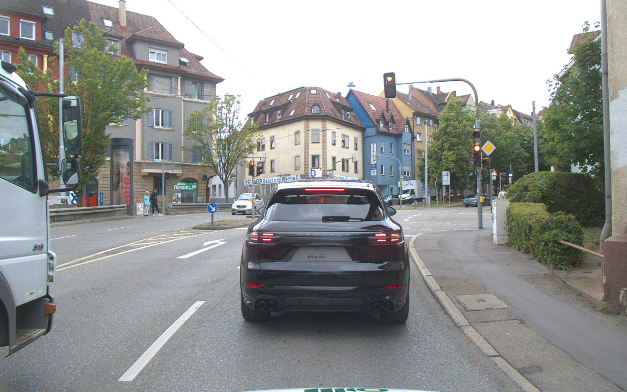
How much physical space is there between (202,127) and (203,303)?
5187 centimetres

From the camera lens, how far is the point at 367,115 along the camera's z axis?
7885 cm

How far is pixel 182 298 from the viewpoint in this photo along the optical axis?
24.5 ft

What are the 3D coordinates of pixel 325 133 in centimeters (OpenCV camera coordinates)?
(89, -742, 6928)

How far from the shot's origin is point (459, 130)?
63.4 meters

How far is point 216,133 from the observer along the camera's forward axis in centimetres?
4944

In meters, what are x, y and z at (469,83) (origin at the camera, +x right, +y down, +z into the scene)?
(5.77, -3.98, 20.21)

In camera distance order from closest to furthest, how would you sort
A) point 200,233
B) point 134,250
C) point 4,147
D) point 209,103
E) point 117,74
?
point 4,147 → point 134,250 → point 200,233 → point 117,74 → point 209,103

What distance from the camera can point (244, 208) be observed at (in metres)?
39.7

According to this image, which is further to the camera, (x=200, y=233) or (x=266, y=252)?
(x=200, y=233)

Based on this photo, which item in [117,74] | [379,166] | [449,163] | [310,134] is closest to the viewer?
[117,74]

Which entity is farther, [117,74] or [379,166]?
[379,166]

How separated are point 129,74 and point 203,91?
2979cm

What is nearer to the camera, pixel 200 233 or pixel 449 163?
pixel 200 233

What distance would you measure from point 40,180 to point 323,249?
276cm

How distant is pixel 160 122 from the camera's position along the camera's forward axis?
53575 millimetres

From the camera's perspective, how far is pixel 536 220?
31.9 feet

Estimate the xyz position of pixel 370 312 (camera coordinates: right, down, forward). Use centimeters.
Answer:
(55, 120, 558)

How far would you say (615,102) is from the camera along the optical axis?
6291 mm

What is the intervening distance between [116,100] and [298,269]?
24.7m

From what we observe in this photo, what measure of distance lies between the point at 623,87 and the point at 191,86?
54.0 metres

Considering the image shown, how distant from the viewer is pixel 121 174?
33.5 metres

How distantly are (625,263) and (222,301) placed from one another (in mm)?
5153
